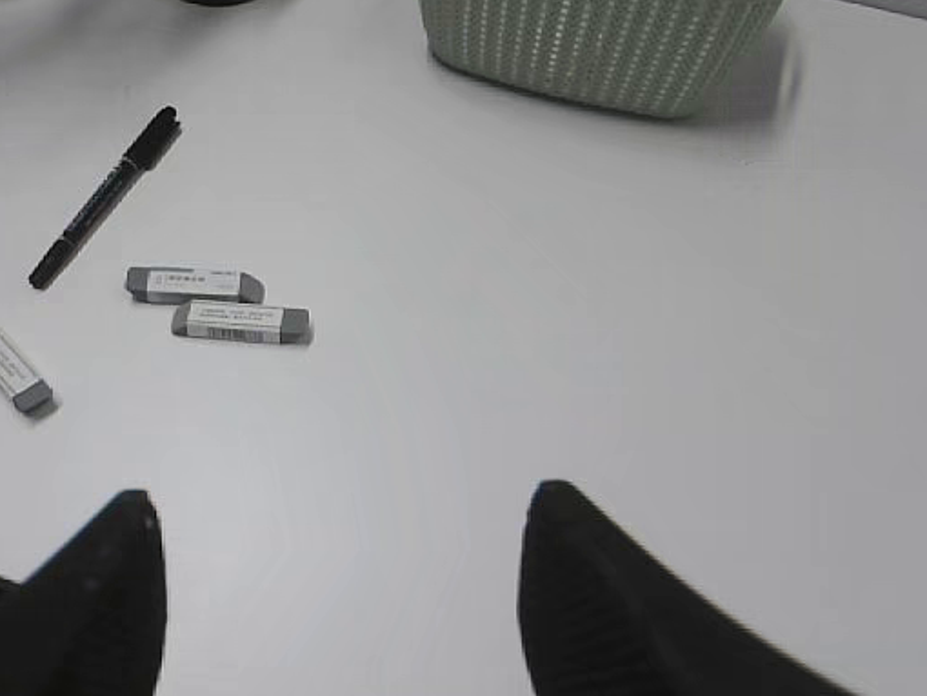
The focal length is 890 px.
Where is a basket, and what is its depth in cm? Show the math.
Location: (631, 40)
Edges: (429, 43), (751, 43)
Apparent size = 751 - 429 = 322 px
Actual size: about 17.2 cm
Depth = focal length * actual size / apparent size = 890 * 17.2 / 322 = 47.5 cm
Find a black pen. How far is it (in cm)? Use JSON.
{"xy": [142, 159], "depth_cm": 47.4}
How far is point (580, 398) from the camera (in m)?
0.401
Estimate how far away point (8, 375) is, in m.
0.390
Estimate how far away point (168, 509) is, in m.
0.365
